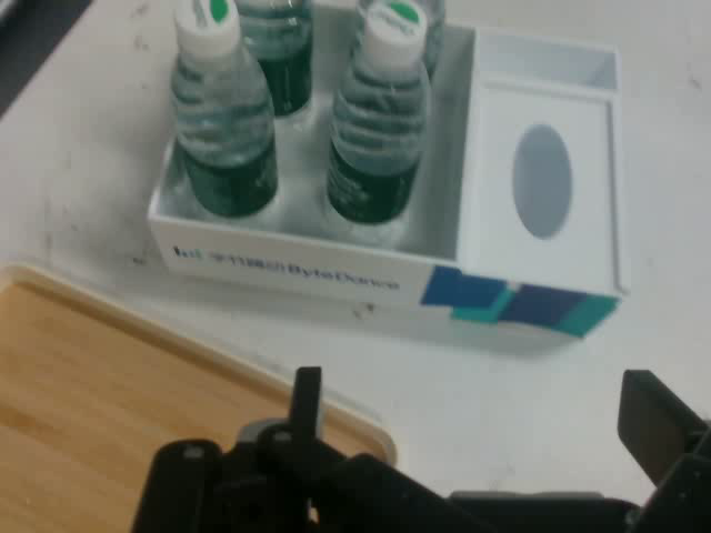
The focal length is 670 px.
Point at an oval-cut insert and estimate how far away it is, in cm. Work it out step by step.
Position in the image: (544, 179)
Endpoints: (513, 181), (571, 181)
Size in pixels = 571 - 513 = 58 px
Actual size ≈ 3.8 cm
Depth = focal length * actual size / size in pixels = 670 * 3.8 / 58 = 43.9 cm
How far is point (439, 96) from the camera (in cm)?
53.8
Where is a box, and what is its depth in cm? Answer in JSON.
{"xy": [334, 279], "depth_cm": 44.5}
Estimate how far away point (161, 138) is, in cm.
52.0
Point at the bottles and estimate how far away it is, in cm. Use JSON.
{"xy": [228, 146], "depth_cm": 38.6}
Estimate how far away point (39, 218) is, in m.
0.48
